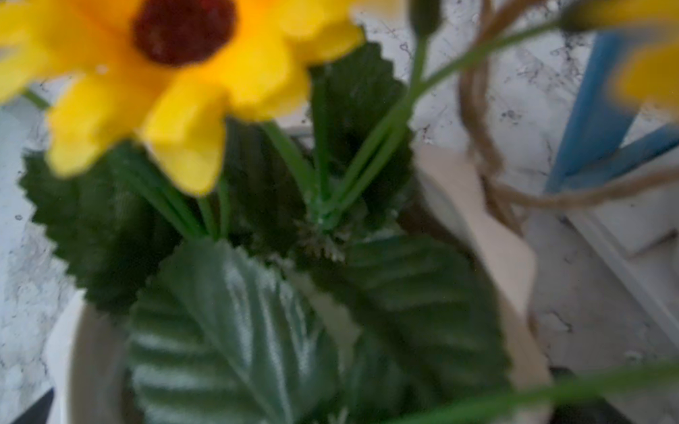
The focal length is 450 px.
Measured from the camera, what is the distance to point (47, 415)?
84 mm

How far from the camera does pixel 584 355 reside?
14.2 centimetres

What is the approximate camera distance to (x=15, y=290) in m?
0.188

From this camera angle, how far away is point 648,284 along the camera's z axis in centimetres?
13.6

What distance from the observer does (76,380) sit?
0.077m

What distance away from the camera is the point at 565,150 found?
0.139 metres

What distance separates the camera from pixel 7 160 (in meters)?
0.225

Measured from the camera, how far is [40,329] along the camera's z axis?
17.7cm

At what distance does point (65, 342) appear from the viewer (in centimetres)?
8.0
